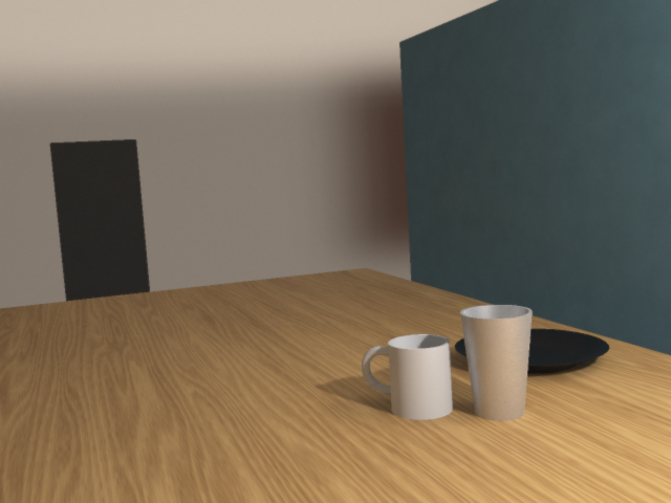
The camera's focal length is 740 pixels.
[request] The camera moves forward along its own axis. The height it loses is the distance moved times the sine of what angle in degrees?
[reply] 7°.
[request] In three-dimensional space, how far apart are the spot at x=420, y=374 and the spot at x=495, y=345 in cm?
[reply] 8.3 cm.
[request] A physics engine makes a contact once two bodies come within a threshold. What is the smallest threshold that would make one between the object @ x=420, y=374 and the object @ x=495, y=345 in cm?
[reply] 1.6 cm.
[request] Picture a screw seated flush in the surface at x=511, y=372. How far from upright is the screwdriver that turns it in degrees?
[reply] 84°.
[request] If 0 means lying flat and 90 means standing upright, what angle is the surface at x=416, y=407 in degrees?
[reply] 90°.
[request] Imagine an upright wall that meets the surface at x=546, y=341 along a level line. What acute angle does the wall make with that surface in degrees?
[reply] 67°.
